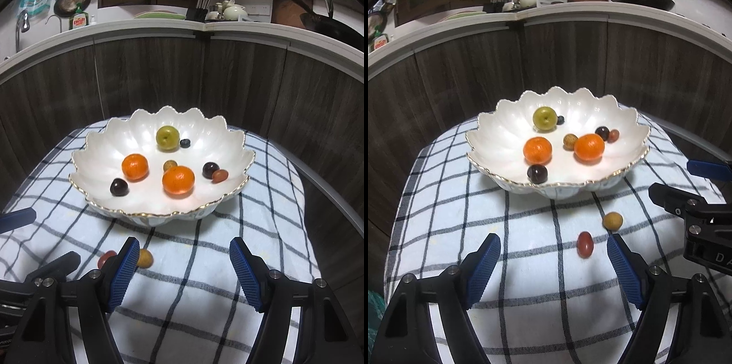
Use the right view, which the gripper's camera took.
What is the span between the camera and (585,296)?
141 millimetres

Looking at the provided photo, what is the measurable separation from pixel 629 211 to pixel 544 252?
121 millimetres

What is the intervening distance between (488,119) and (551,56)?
1.553 ft

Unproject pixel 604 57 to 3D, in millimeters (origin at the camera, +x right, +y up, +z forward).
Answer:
(180, 425, 451)

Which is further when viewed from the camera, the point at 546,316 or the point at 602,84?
the point at 602,84

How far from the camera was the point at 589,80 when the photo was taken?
0.546m

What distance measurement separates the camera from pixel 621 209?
21.0 centimetres

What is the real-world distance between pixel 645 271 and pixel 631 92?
0.596 metres

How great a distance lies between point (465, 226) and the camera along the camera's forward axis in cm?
20.6

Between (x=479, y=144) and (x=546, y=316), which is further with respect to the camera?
(x=479, y=144)

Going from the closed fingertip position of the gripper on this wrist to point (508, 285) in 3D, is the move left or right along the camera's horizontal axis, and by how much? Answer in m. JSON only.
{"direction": "left", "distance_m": 0.047}

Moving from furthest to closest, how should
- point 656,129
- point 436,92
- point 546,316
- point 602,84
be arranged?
point 602,84 → point 436,92 → point 656,129 → point 546,316

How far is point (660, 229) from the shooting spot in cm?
18.2

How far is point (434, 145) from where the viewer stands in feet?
1.148

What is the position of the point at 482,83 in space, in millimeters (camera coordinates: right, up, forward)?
(-256, 373, 537)

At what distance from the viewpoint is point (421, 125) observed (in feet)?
1.347

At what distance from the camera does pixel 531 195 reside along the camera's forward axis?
237mm

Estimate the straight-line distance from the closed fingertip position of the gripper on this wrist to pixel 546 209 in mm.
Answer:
92

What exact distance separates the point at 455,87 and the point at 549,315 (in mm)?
643

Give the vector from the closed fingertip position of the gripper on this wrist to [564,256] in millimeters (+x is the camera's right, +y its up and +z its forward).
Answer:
(13, -40, 46)

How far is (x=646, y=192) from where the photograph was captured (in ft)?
0.731

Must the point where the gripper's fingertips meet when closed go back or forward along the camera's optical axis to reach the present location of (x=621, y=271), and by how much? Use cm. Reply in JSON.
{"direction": "back", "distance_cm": 4.4}

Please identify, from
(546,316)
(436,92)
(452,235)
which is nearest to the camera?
(546,316)

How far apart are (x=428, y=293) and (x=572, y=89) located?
718 millimetres

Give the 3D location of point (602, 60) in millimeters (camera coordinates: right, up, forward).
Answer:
(176, 419, 461)

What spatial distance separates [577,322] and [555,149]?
0.842 ft

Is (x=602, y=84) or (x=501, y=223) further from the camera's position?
(x=602, y=84)
